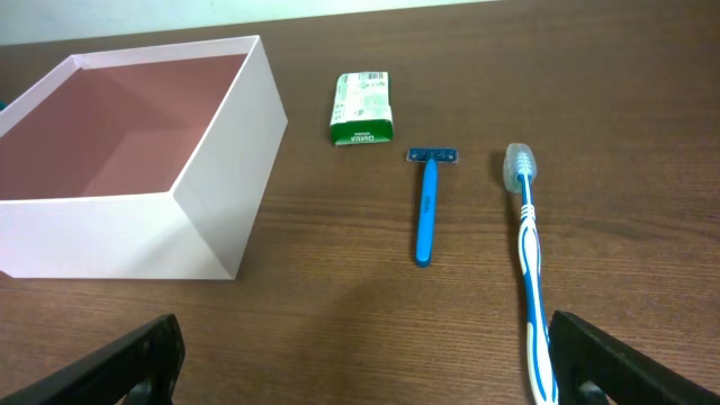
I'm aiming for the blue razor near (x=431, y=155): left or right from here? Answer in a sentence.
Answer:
Pretty sure it's right.
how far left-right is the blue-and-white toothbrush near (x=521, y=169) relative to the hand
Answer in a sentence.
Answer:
It comes to 4.7 inches to the right.
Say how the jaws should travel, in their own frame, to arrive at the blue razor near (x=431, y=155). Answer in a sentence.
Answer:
Move the gripper 2.4 inches to the right, 0.9 inches down and 9.0 inches forward.
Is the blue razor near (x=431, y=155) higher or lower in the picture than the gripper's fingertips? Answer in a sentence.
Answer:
In the picture, the blue razor near (x=431, y=155) appears higher than the gripper's fingertips.
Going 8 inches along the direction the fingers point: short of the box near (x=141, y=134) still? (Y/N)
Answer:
Y
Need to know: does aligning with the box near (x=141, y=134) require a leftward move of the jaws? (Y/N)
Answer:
Y
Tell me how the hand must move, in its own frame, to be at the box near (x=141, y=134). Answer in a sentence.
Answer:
In the end effector's own frame, reaching the box near (x=141, y=134) takes a move of 9.6 inches to the left, 1.2 inches down and 12.9 inches forward.
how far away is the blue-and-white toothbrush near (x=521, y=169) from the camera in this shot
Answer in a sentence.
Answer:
I'd say 10.5 inches.
